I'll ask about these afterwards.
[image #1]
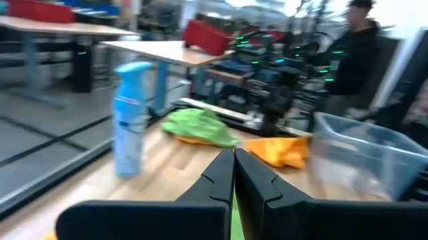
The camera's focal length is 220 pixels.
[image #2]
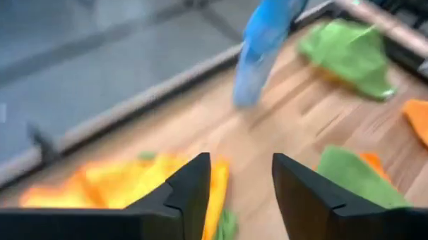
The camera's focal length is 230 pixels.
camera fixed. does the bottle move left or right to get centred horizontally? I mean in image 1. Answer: right
